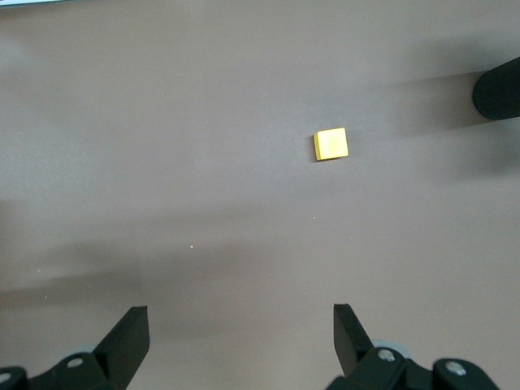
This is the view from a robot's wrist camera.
Straight-line distance, gripper fingertips to the yellow block? In centimetres, please. Round it. Tell me briefly. About 44 cm straight-line.
